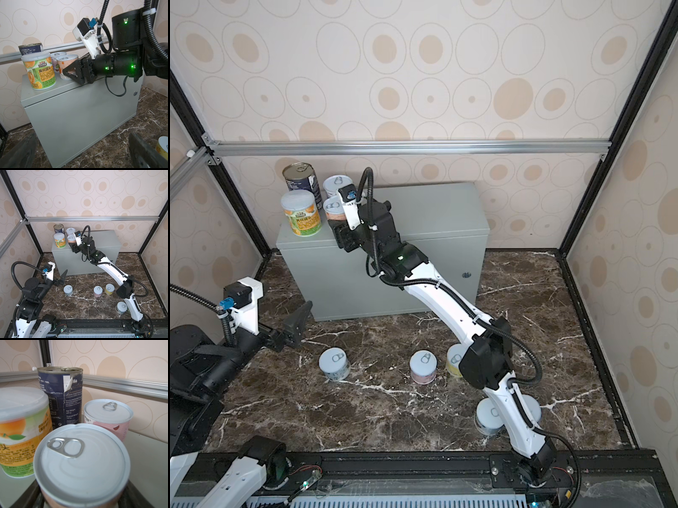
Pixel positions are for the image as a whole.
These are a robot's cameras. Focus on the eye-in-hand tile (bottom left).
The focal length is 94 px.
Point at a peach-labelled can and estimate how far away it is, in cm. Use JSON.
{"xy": [82, 465], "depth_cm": 6.8}
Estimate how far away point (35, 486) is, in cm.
7.4
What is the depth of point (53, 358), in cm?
45.3
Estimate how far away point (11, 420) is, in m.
0.081
